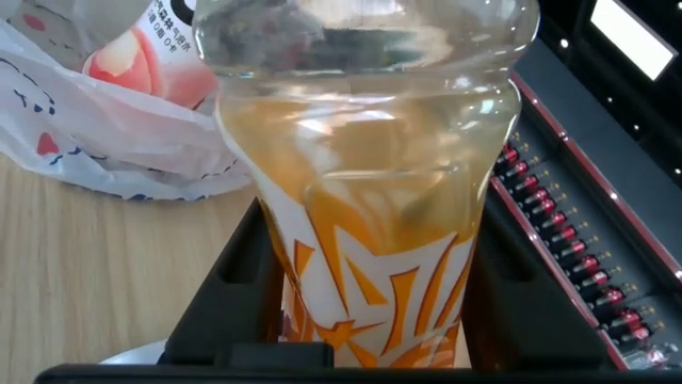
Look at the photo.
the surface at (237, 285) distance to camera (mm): 79
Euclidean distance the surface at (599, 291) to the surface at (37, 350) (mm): 1911
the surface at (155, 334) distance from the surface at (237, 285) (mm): 152
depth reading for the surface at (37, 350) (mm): 148
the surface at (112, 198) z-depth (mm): 218
